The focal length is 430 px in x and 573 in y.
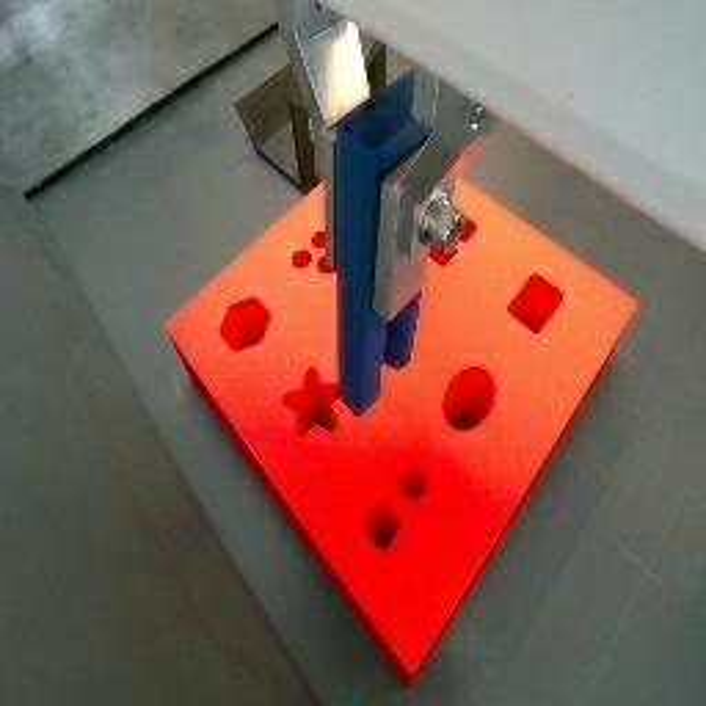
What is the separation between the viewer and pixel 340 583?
0.765 ft

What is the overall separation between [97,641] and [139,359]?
19.7 centimetres

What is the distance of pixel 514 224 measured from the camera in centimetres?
31.9

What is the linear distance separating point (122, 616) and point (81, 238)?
327mm

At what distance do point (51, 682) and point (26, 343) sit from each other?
19.6cm

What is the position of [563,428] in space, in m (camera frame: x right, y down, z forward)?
(0.126, 0.031, 0.247)

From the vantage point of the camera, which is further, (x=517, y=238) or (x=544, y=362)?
(x=517, y=238)

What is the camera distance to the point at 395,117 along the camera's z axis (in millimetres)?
117

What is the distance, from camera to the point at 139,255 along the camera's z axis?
410 mm

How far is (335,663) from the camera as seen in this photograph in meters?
0.246

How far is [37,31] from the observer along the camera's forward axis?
1.508 feet

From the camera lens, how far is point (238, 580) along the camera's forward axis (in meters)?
0.262

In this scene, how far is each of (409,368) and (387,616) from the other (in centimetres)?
11.0

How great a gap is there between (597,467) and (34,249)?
1.571ft

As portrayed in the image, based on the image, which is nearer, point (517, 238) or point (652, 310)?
point (517, 238)

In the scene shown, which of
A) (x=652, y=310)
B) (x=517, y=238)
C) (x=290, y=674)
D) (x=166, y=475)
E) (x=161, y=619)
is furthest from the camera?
(x=652, y=310)

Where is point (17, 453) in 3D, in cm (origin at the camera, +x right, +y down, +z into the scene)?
(-17.9, 4.0, 23.4)

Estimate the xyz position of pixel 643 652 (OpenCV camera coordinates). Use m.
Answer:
(0.166, 0.123, 0.237)

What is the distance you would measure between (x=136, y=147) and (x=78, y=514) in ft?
1.205

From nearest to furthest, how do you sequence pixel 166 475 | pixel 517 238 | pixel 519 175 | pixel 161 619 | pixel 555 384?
pixel 161 619, pixel 555 384, pixel 166 475, pixel 517 238, pixel 519 175

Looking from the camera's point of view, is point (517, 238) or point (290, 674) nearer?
point (290, 674)

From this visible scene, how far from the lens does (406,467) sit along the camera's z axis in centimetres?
24.5

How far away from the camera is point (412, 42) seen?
7.8 cm
